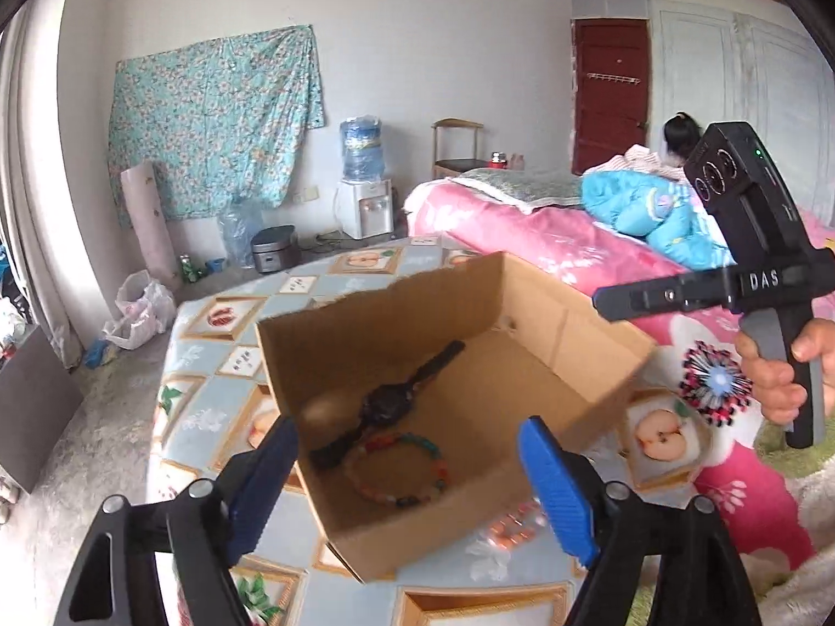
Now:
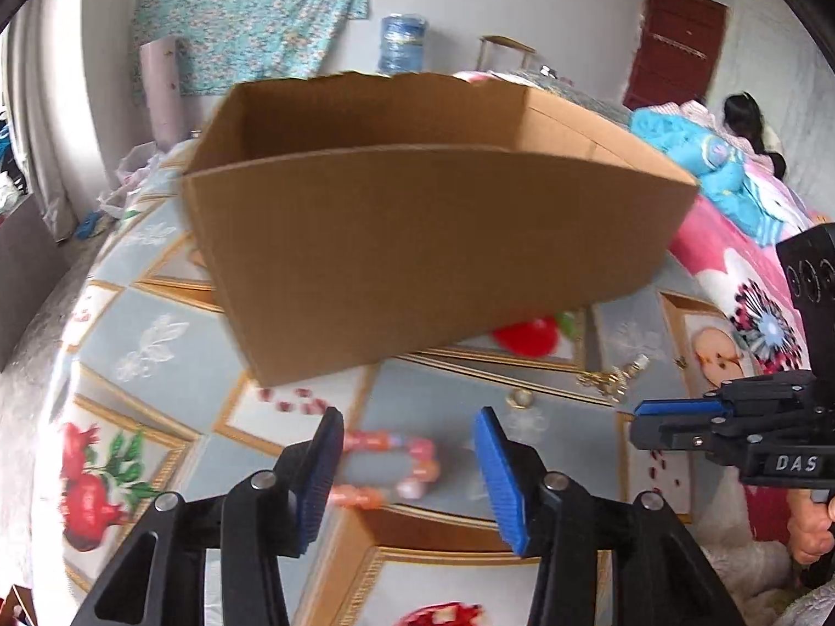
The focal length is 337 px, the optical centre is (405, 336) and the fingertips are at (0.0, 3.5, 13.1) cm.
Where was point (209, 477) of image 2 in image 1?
[318, 597]
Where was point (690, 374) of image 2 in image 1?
[632, 459]
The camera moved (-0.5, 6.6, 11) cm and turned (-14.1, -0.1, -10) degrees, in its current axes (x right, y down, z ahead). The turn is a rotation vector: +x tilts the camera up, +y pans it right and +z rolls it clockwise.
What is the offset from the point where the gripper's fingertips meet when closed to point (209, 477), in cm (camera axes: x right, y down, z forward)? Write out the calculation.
Match in image 1: (318, 597)
Lens distortion: too large to triangulate
Estimated depth ≈ 12.8 cm
Right of the camera ≈ -9.1 cm
Down from the camera ≈ 6.6 cm
Offset = (right, down, depth) - fingertips = (-9.1, 6.6, 12.8) - (0.0, 3.5, 13.1) = (-9.1, 3.1, -0.3) cm
If I closed now, would that point be between the fingertips? no
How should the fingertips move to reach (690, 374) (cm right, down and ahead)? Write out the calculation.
Match in image 1: (632, 459)
Lens distortion: too large to triangulate
Estimated depth ≈ 19.1 cm
Right of the camera ≈ 22.1 cm
Down from the camera ≈ 3.0 cm
Offset = (right, down, depth) - fingertips = (22.1, 3.0, 19.1) - (0.0, 3.5, 13.1) = (22.1, -0.5, 6.0) cm
If I closed now, would that point be between the fingertips? no
